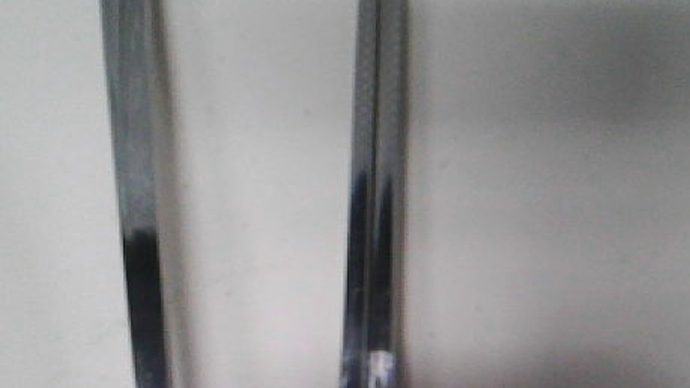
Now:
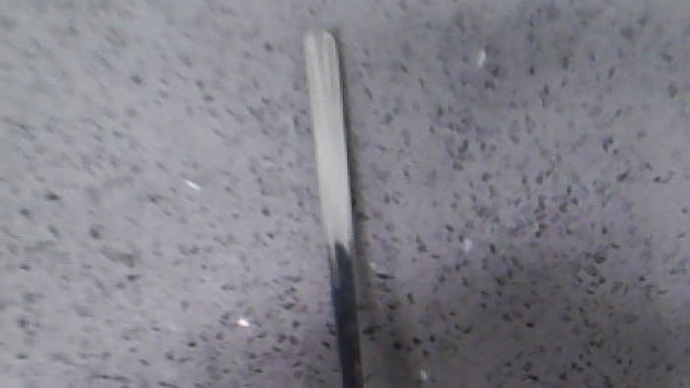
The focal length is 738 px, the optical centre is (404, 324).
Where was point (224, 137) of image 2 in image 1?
out of view
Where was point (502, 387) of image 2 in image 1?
out of view
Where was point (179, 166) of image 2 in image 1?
out of view
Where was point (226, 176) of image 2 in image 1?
out of view
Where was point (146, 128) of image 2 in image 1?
out of view
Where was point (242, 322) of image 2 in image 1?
out of view
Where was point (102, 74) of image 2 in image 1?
out of view
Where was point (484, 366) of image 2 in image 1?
out of view
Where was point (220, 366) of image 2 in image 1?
out of view
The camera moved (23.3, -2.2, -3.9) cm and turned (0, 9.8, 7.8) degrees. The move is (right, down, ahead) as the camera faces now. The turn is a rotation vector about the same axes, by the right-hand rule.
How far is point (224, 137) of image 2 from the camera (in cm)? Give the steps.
Same point in image 1: out of view, so can't triangulate
Depth by eye ~ 19.5 cm
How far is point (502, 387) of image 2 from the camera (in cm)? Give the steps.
Same point in image 1: out of view, so can't triangulate
Depth by eye ~ 20.3 cm
